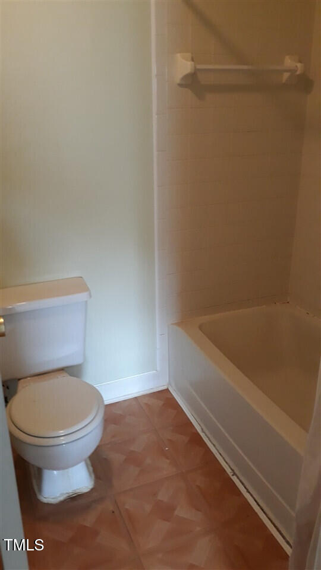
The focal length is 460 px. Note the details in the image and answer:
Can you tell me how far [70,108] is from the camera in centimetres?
188

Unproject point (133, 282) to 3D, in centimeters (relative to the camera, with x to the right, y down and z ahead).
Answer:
(-13, -1, 227)

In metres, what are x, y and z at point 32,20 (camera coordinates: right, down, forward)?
(-0.48, -1.00, 1.73)

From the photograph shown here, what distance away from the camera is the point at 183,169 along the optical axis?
215 cm

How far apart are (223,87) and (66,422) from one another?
160 cm

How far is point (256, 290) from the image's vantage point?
8.30 feet

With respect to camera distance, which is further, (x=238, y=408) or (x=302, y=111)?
(x=302, y=111)

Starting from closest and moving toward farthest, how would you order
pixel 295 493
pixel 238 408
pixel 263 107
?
1. pixel 295 493
2. pixel 238 408
3. pixel 263 107

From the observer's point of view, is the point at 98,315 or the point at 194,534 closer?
the point at 194,534

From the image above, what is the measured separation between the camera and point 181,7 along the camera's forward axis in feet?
6.33

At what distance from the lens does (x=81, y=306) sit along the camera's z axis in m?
1.97

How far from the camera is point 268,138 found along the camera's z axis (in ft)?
7.41

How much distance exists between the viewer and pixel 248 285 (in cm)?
250

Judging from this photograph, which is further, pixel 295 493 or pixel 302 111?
pixel 302 111

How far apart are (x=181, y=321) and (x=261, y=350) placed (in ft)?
1.54

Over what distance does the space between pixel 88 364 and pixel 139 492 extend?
0.69 meters

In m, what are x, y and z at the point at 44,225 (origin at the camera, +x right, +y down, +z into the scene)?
(-0.50, -0.26, 1.99)

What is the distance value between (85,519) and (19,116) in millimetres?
1581

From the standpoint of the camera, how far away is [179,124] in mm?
2078

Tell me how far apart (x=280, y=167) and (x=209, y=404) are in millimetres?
1232

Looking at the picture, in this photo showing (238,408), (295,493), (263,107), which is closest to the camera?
(295,493)

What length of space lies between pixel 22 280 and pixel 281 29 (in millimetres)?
1641

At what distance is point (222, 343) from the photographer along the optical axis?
239 centimetres
